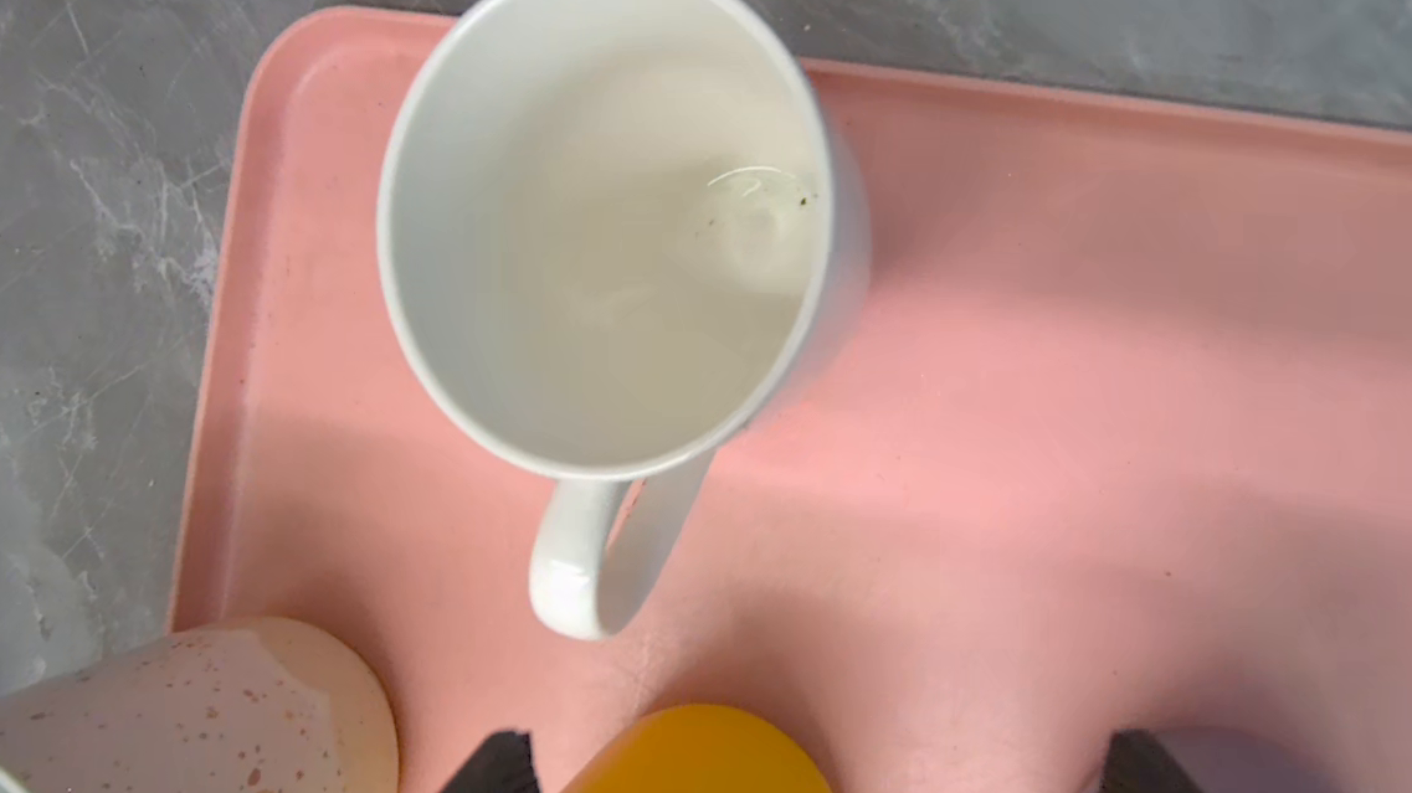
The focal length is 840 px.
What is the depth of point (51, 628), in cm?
29.0
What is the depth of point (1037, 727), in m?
0.220
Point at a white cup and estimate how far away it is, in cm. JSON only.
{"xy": [632, 65], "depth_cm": 17.1}
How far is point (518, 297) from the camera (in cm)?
16.9
